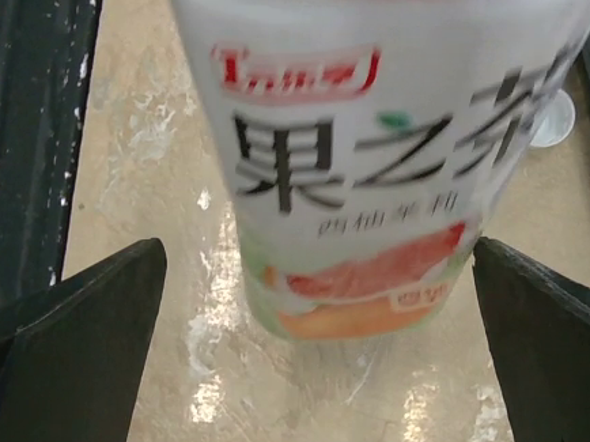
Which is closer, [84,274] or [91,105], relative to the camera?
[84,274]

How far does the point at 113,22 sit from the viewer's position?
28.8 cm

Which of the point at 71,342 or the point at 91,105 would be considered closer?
the point at 71,342

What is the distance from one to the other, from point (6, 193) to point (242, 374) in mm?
158

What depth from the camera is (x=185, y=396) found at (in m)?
0.282

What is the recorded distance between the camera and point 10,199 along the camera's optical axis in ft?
0.950

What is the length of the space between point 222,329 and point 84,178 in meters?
0.109

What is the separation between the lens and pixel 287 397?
0.905 ft

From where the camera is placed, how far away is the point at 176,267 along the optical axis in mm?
283

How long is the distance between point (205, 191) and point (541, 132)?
172 millimetres

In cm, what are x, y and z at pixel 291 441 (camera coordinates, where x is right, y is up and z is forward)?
(-0.1, -11.0, 27.5)

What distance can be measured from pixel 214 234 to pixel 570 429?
8.32 inches

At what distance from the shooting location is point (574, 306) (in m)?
0.093

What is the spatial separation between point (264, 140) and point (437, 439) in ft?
0.752

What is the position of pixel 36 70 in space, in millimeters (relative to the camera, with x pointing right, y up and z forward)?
(-139, 81, 289)

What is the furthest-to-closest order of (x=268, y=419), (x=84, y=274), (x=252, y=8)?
(x=268, y=419)
(x=84, y=274)
(x=252, y=8)

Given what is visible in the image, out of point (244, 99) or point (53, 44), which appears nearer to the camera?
point (244, 99)

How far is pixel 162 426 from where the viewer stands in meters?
0.283

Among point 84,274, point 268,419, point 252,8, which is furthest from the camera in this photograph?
point 268,419

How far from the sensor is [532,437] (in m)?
0.109

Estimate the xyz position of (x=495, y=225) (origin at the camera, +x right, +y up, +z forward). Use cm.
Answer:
(10.1, -0.2, 26.4)

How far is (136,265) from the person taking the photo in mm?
132
